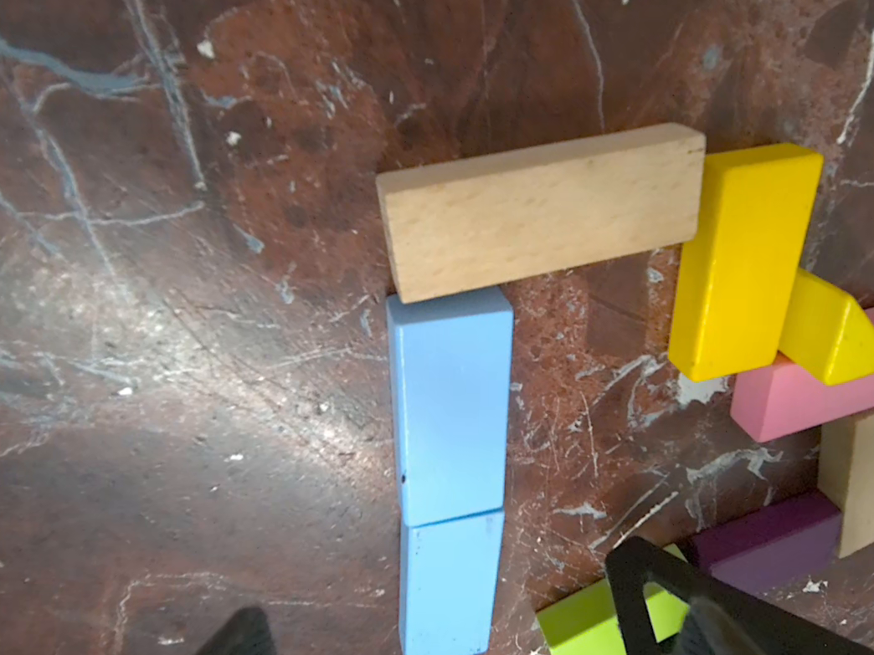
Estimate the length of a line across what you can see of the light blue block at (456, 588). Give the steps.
Real span ≈ 3.1 cm
Endpoints: (401, 587), (496, 590)
Span in the image = √((496 − 401)² + (590 − 587)²) = 95 px
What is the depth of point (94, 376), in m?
0.128
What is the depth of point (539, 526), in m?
0.195
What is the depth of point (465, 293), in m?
0.136
